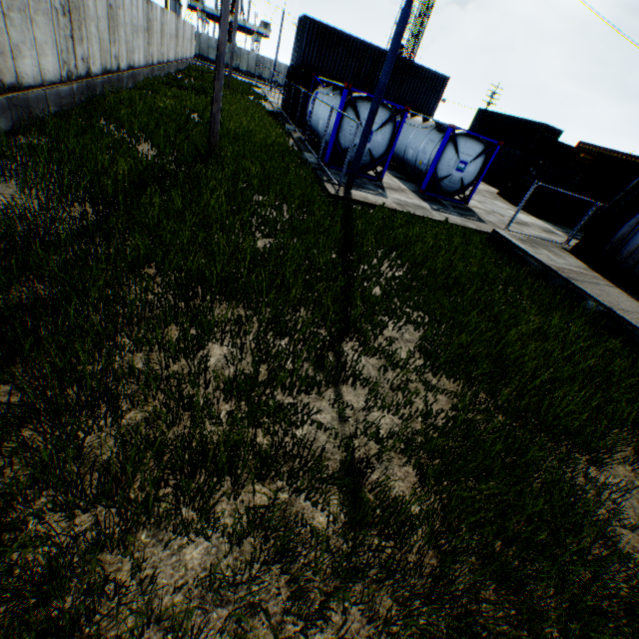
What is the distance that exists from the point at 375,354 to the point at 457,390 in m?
1.27

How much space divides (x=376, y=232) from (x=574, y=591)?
7.43 m

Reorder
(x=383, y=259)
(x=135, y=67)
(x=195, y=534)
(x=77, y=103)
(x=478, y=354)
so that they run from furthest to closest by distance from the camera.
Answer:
(x=135, y=67) → (x=77, y=103) → (x=383, y=259) → (x=478, y=354) → (x=195, y=534)

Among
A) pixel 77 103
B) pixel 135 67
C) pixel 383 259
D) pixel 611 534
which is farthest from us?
pixel 135 67

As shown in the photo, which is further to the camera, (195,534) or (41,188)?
(41,188)

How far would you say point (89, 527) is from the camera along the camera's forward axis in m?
2.13

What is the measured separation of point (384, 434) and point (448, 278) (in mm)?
4897

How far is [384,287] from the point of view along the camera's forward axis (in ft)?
22.0

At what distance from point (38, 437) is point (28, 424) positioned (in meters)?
0.17

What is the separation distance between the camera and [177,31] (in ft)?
84.1

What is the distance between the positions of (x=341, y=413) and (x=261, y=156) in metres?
10.9

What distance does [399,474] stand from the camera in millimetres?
3422

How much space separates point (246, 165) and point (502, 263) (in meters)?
8.53

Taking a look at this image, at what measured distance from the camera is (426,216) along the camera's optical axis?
37.7ft

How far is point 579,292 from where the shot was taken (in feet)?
28.4

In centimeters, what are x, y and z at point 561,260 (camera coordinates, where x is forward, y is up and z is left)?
(1069, 199, -810)

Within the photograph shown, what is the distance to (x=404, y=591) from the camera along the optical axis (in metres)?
2.46

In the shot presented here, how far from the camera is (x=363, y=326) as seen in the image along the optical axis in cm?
512

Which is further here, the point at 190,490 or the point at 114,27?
the point at 114,27

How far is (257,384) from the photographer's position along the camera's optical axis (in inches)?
143

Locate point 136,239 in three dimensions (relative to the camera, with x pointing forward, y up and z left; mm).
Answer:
(4664, 1173, 2675)

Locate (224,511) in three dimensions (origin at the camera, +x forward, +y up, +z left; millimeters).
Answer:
(2492, -1499, 744)

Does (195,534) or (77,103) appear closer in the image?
(195,534)
